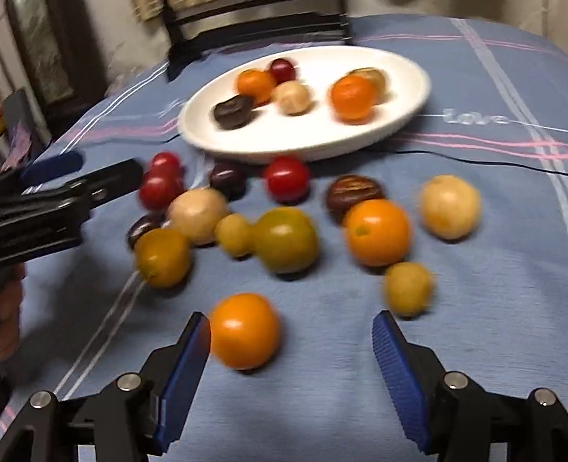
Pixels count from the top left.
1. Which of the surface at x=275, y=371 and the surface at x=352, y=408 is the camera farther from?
The surface at x=275, y=371.
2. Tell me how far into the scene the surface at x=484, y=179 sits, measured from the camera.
20.7 cm.
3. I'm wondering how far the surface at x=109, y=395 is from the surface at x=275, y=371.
9.6 cm.
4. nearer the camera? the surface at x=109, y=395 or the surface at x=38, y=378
The surface at x=109, y=395.
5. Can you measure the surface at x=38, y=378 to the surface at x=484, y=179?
35.8 cm.
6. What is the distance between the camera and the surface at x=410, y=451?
10.8 cm.
